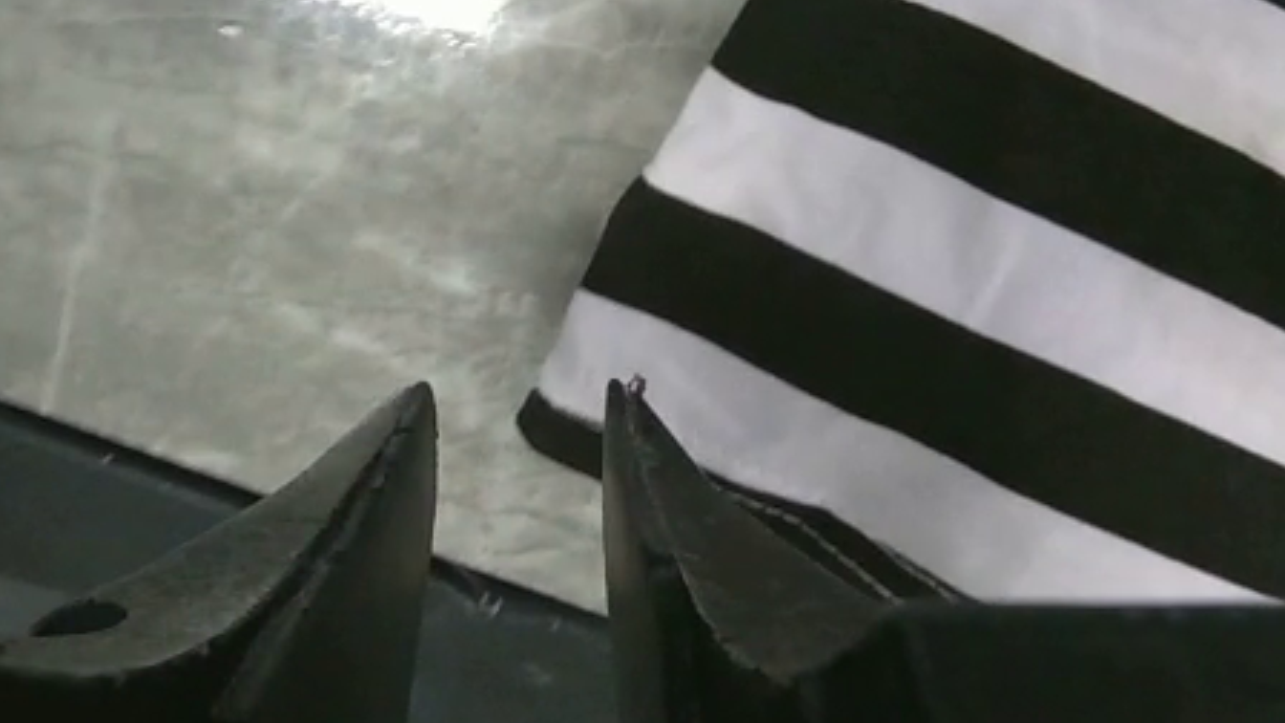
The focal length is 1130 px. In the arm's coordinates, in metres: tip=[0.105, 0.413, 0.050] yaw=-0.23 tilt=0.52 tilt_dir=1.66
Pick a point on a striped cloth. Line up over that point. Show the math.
Striped cloth: at (1028, 256)
Where the gripper would land: (564, 315)
Offset right in the image ≈ 0.069 m
Offset up in the image ≈ 0.013 m
Image right, in the arm's axes = (cos(yaw), sin(yaw)) = (cos(-0.23), sin(-0.23)) = (0.974, -0.228)
Image up, in the arm's axes = (-sin(yaw), cos(yaw)) = (0.228, 0.974)
Move = offset right × image right + offset up × image up = 0.069 × (0.974, -0.228) + 0.013 × (0.228, 0.974) = (0.070, -0.003) m
Goal = tip + move = (0.105, 0.413) + (0.070, -0.003) = (0.175, 0.410) m
Distance to move = √(0.070² + (-0.003)²) = 0.070 m
Lined up before the move (within 0.02 m)? 0.070 ≥ 0.02, so no
